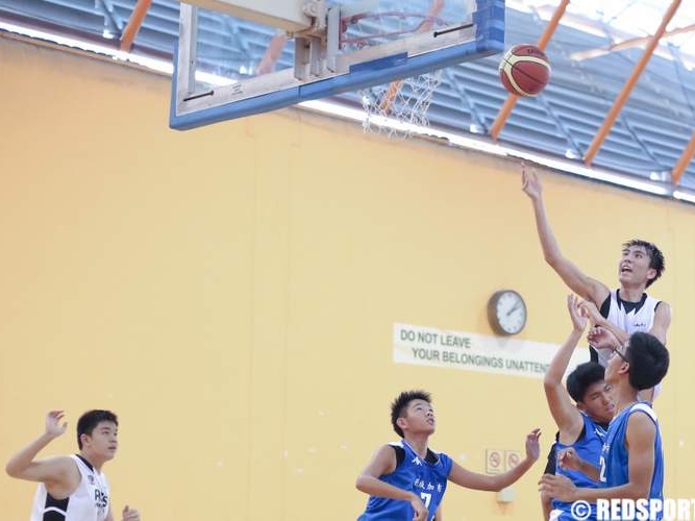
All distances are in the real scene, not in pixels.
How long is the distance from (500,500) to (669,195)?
3.43 meters

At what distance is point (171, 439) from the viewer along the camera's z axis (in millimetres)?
7924

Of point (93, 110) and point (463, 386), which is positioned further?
point (463, 386)

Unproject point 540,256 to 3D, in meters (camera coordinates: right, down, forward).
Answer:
(1.62, -0.03, 10.15)

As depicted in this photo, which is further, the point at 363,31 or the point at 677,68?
the point at 677,68

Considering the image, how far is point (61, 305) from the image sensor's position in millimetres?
7615

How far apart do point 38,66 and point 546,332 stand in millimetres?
4674

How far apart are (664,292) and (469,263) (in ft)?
7.21

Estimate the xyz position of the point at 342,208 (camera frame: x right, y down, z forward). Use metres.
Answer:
(-0.04, -0.39, 9.07)

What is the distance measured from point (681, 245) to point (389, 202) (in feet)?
10.7

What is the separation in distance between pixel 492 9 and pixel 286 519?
169 inches

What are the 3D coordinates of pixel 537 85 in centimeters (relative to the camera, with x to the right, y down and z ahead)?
(101, -93, 643)

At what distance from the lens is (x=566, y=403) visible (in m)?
5.50

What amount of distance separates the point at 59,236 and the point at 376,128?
2.69 meters

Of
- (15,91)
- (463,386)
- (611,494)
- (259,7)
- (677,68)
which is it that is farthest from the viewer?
(677,68)

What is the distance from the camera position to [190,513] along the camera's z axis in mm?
7938

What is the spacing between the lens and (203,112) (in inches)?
256

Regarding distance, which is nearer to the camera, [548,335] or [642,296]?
[642,296]

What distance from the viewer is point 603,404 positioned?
563 centimetres

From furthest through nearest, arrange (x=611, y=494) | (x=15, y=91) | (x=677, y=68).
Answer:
(x=677, y=68)
(x=15, y=91)
(x=611, y=494)

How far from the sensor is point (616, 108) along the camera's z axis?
10.7 m

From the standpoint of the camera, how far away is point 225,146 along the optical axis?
8542 millimetres

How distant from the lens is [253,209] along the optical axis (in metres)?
8.58
